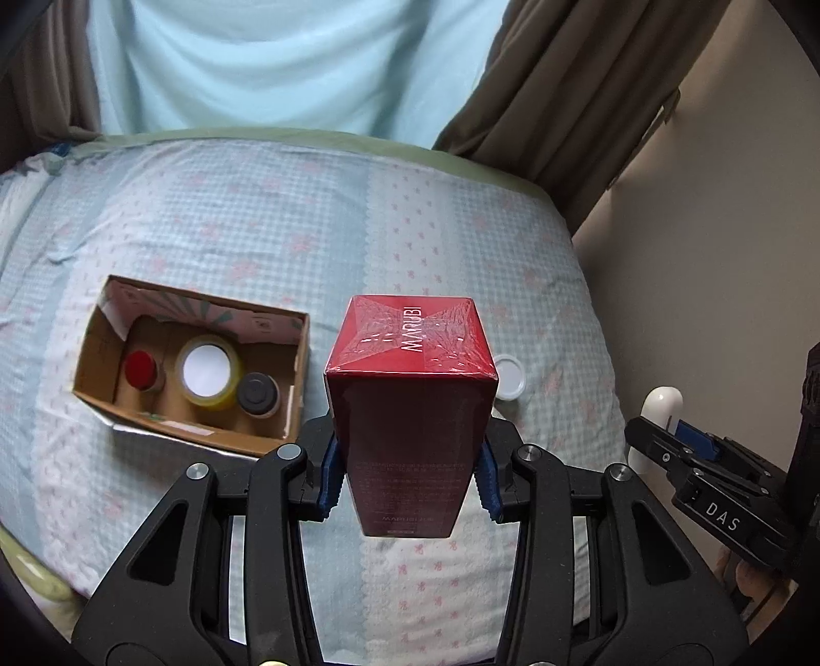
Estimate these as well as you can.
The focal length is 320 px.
Jaw opening for the shrink-wrapped red MARUBI carton in mm? A rough figure will do.
40
I'd like to know which is nearer the camera: the shrink-wrapped red MARUBI carton or the tape roll.
shrink-wrapped red MARUBI carton
I'd like the distance from the camera to the cardboard box. Use mm. A rough figure will do.
326
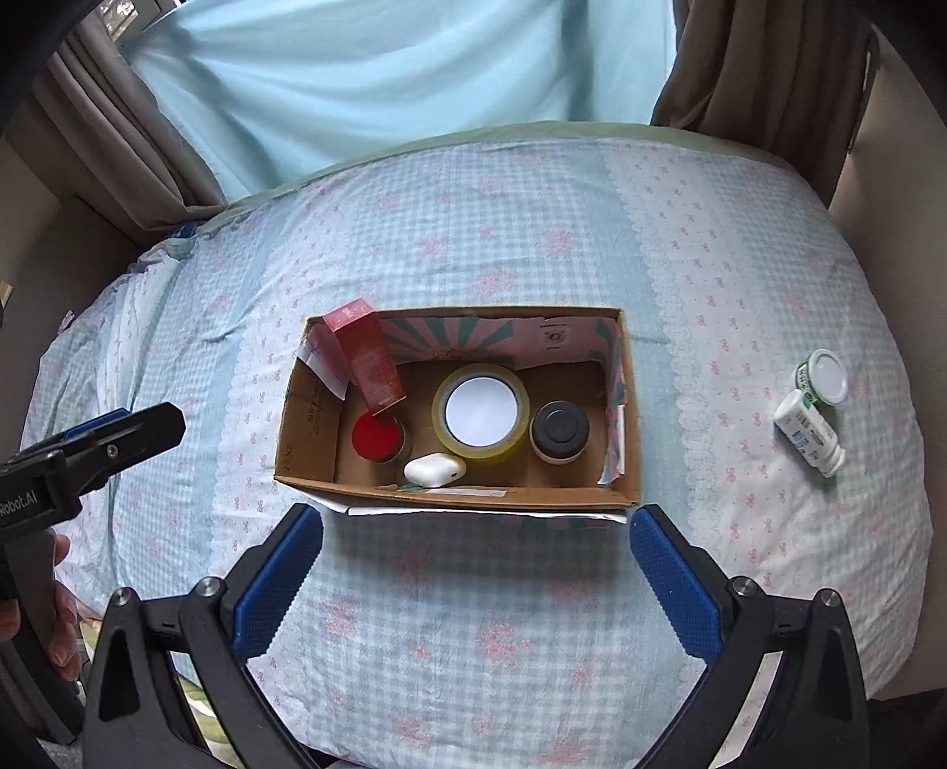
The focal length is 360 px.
Jaw opening for the black-lidded jar located at column 558, row 430 in mm? A rough figure will do.
53
I'd like the distance from the camera to the white earbud case. Use mm. A rough figure will do.
323
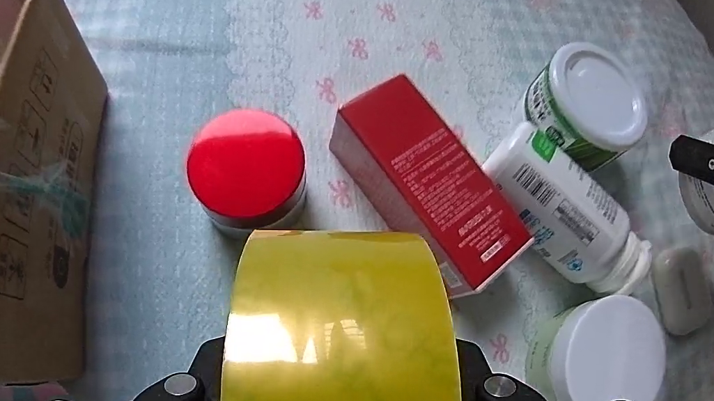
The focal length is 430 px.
Jaw opening for the red carton in mm? A rough figure will do.
52
I'd like the distance from the camera to the white-lidded jar located at column 610, row 356. Use mm. A rough figure will do.
166
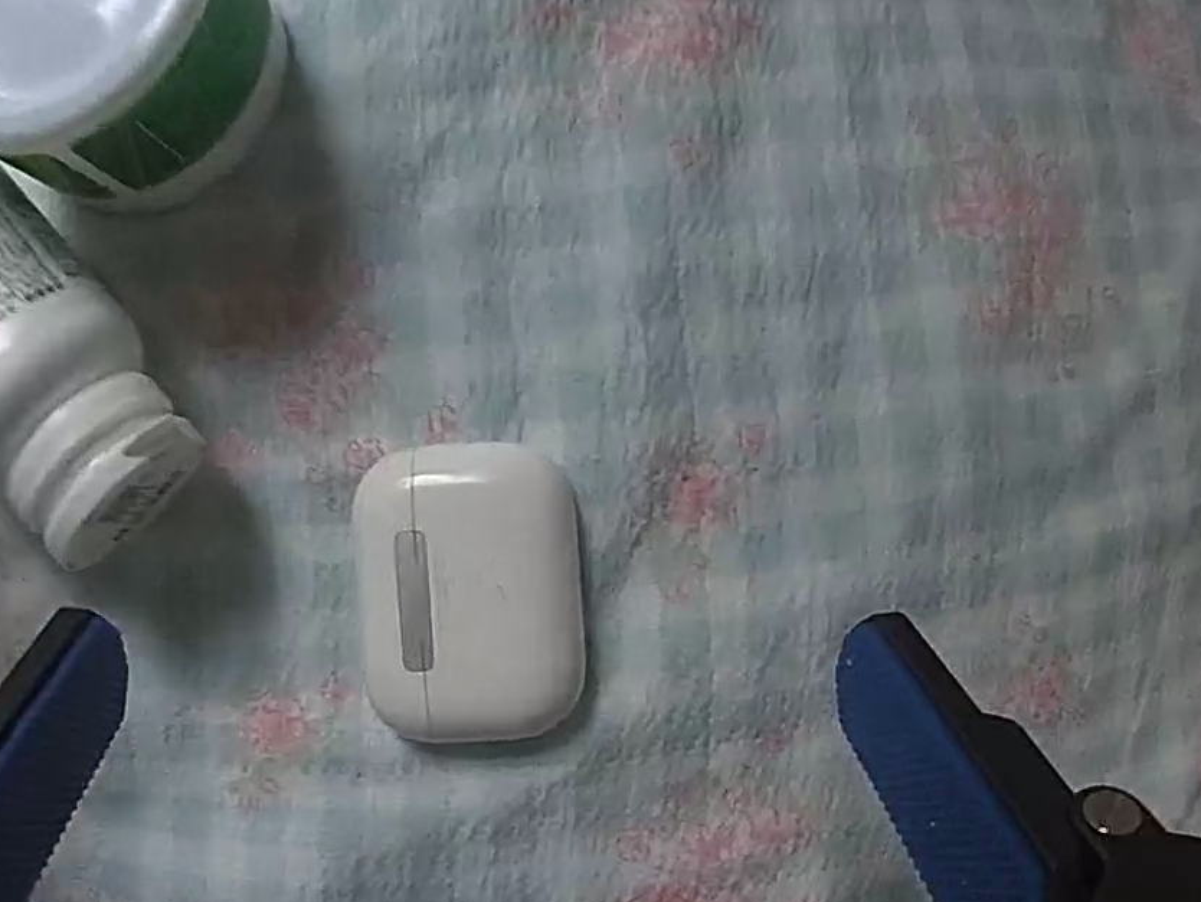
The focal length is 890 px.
Jaw opening for the white earbud case in mm? A rough figure will do.
43
I'd like the distance from the camera to the white earbud case. Use mm. A rough figure will do.
160
